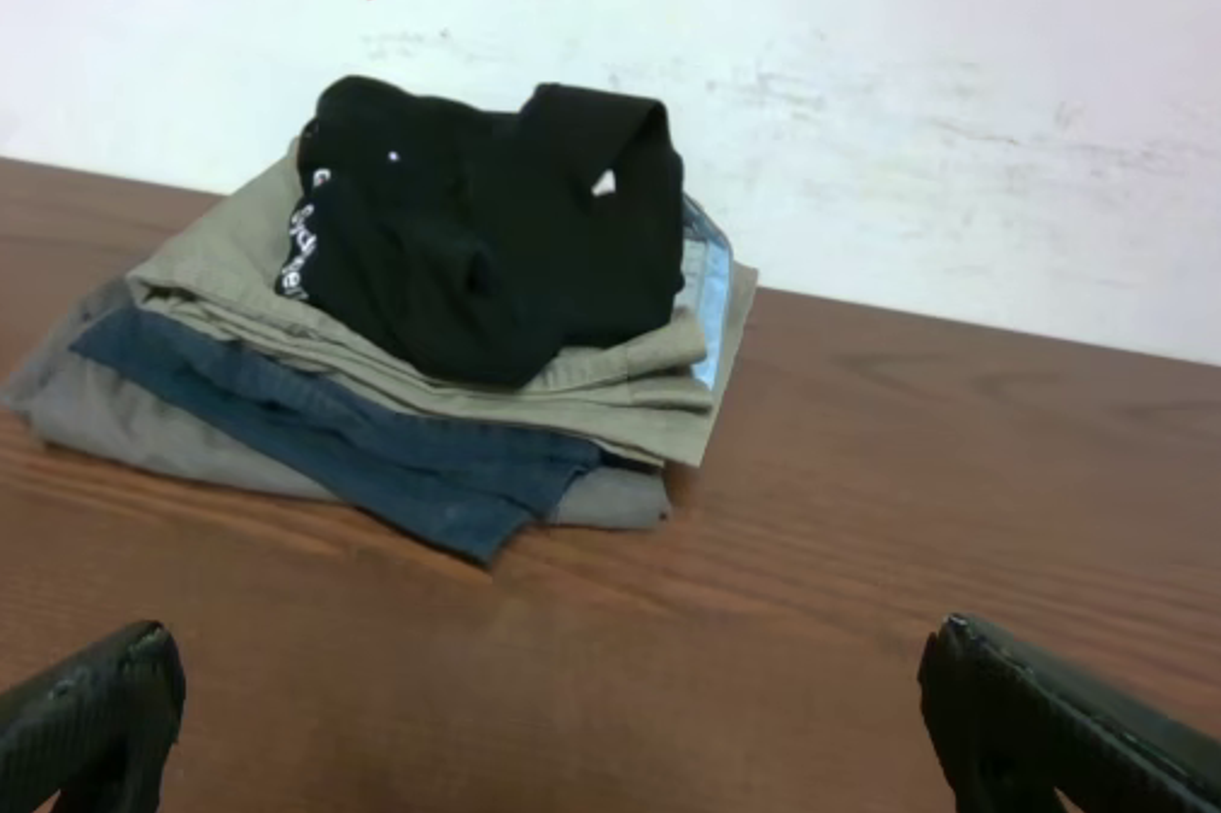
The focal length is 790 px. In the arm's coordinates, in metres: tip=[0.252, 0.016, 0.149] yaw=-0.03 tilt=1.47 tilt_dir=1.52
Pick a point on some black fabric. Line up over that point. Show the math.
Black fabric: at (466, 256)
Going straight down, the gripper lands: below the image
Error right in the image ≈ -0.030 m
Error up in the image ≈ 0.252 m
Image right, in the arm's axes = (cos(yaw), sin(yaw)) = (cos(-0.03), sin(-0.03)) = (1.000, -0.030)
Image up, in the arm's axes = (-sin(yaw), cos(yaw)) = (0.030, 1.000)
Move = error right × image right + error up × image up = -0.030 × (1.000, -0.030) + 0.252 × (0.030, 1.000) = (-0.022, 0.253) m
New position = tip + move = (0.252, 0.016) + (-0.022, 0.253) = (0.230, 0.269) m
Distance to move = √((-0.022)² + 0.253²) = 0.254 m
Lined up already (within 0.02 m)? 0.254 ≥ 0.02, so no
